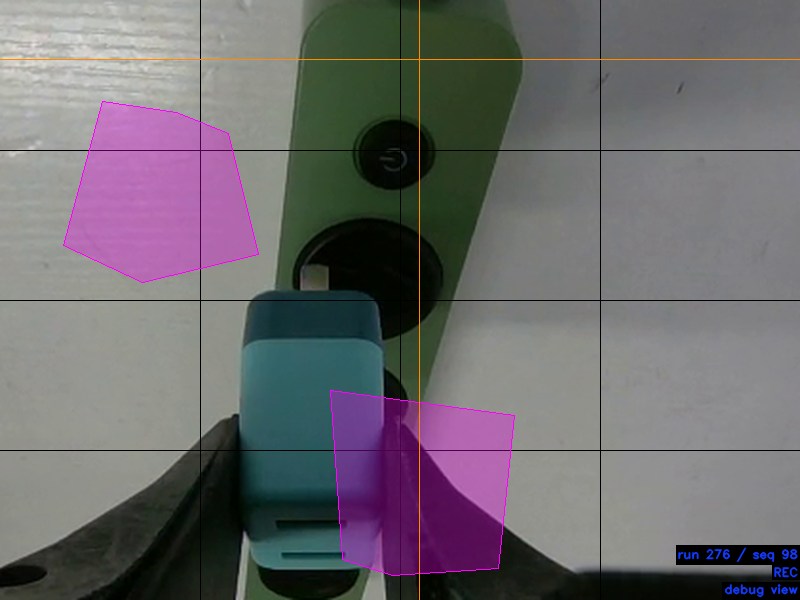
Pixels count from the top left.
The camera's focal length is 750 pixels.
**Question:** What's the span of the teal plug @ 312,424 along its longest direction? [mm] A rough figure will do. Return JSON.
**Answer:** {"value_mm": 54}

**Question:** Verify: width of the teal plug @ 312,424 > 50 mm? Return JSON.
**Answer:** {"value": false}

